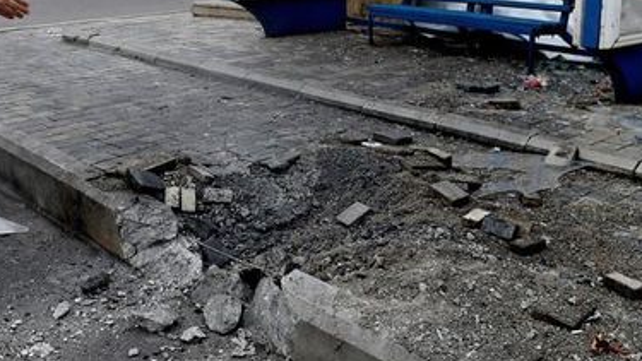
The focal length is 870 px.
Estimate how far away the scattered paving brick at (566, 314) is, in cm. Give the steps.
Edge pixels: (529, 311), (593, 315)
True size ≈ 22.6 cm
Size in pixels = √((593 - 529)² + (315 - 311)²) = 64 px
Distance = focal length × true size / size in pixels = 870 × 22.6 / 64 = 307.2 cm
